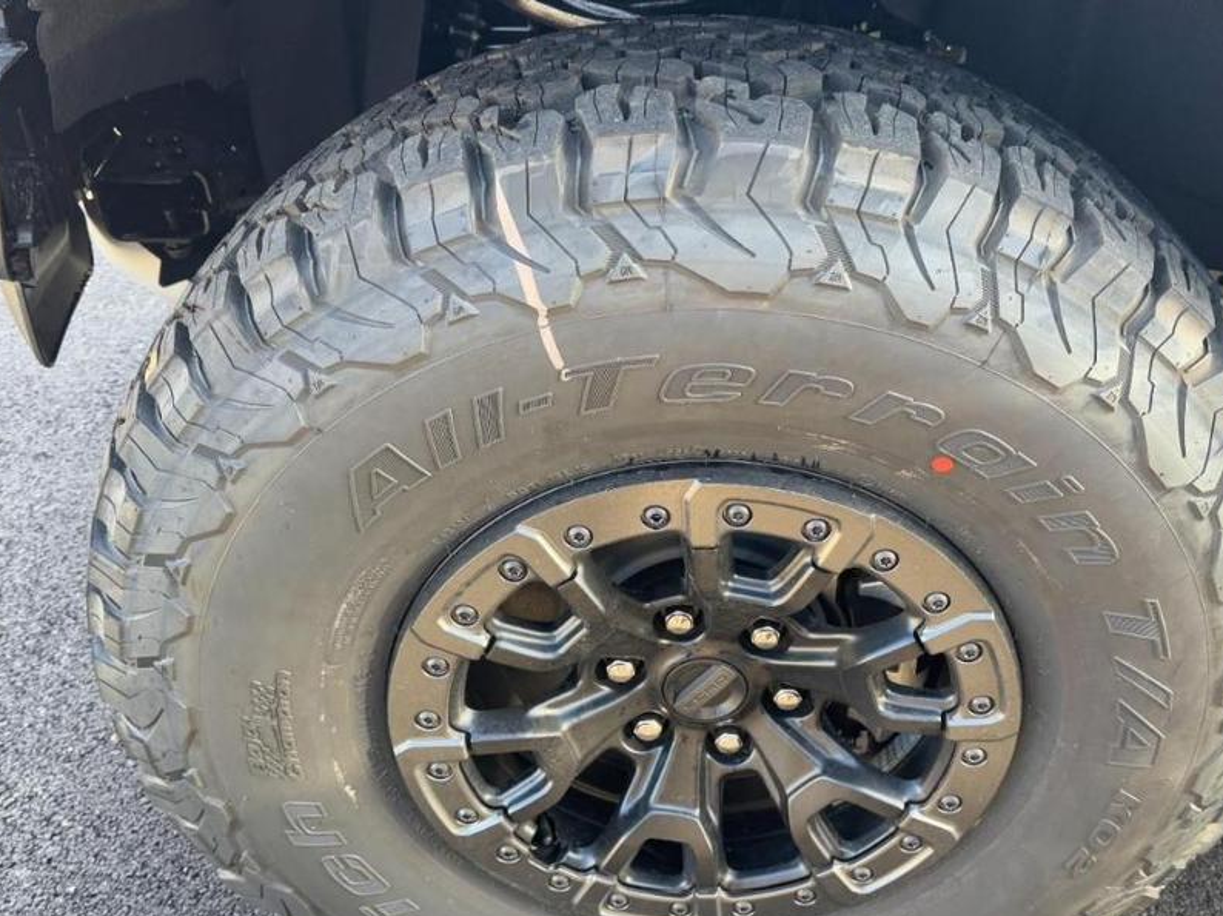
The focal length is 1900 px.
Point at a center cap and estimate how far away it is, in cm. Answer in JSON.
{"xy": [704, 690], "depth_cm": 150.2}
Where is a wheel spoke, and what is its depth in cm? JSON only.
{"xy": [553, 739], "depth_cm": 151.6}
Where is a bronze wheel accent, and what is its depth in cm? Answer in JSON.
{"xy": [703, 696], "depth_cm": 150.5}
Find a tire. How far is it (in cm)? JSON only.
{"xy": [698, 344], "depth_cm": 136.7}
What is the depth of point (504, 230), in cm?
137.0
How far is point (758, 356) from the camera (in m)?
1.37
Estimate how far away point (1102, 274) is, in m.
1.40
